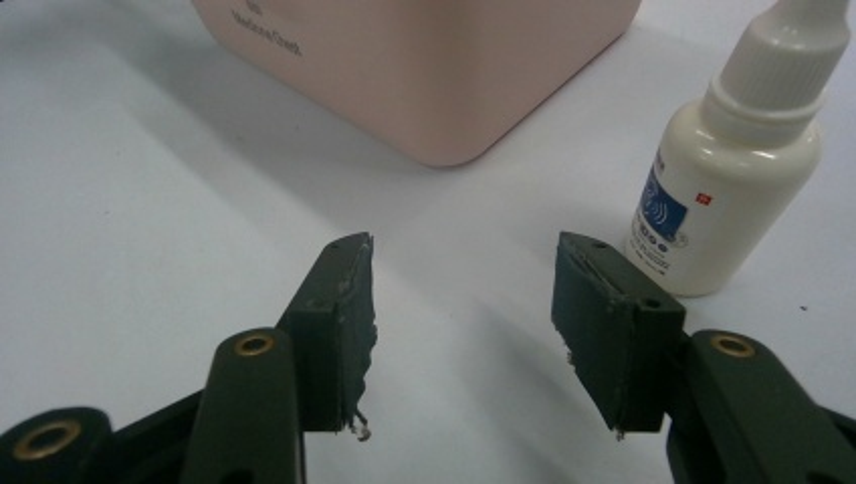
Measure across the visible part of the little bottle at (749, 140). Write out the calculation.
Physical span ≈ 2.8 cm
Endpoints: (698, 100), (804, 183)
Span in the image = √((804 - 698)² + (183 - 100)²) = 135 px
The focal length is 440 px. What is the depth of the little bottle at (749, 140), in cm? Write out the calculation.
Depth = focal length · physical span / span in the image = 440 · 2.8 / 135 = 9.1 cm
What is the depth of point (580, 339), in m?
0.086
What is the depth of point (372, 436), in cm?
12.0
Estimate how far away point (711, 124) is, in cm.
9.4
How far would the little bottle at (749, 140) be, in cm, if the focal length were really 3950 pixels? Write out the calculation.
Depth = focal length · physical span / span in the image = 3950 · 2.8 / 135 = 81.9 cm
